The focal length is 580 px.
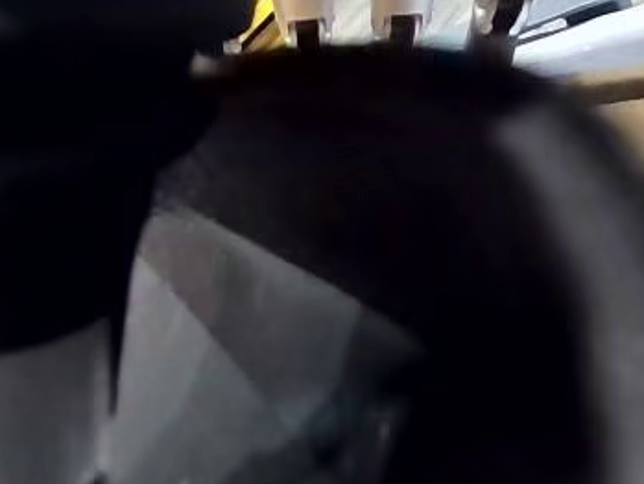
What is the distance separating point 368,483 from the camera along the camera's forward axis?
0.396ft

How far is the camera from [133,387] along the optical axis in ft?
0.499

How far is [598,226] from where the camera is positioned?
0.142 m

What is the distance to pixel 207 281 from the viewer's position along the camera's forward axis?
0.513ft

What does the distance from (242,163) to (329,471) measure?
0.071m

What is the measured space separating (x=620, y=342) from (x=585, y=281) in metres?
0.015

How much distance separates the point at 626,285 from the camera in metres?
0.134

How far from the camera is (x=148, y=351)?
0.509ft

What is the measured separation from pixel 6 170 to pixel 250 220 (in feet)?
0.311

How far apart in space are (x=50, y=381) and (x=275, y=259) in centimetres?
9.3

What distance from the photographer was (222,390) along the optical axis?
0.469 ft

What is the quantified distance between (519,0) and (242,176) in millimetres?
74

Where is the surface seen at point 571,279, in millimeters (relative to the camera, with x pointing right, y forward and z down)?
(58, 137, 9)

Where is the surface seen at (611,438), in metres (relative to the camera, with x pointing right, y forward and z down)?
(0.056, 0.116, 0.038)

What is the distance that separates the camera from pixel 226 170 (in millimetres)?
142

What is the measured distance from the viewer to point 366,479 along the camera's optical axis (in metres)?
0.121

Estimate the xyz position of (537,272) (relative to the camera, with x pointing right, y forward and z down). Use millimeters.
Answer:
(51, 139, 7)
